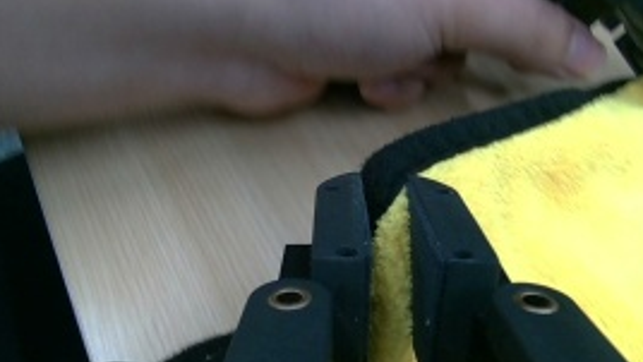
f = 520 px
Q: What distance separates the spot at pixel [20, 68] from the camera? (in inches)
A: 6.1
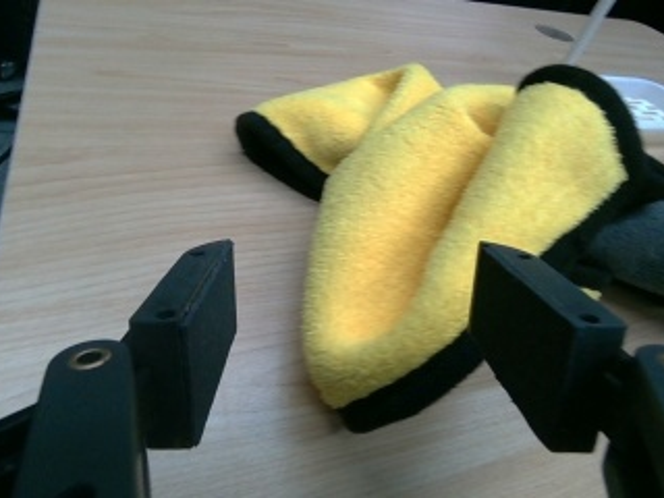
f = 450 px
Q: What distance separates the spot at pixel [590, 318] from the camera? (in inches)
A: 2.8
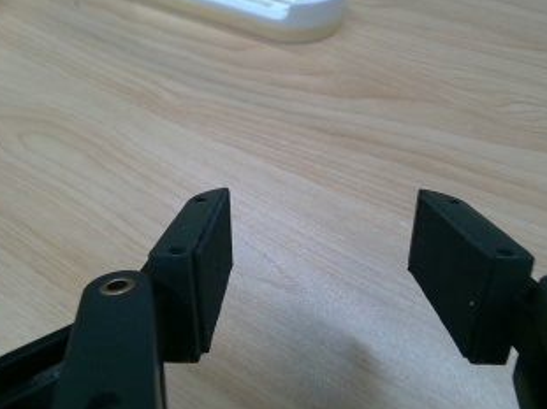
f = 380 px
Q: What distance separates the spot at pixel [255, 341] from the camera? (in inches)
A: 5.0
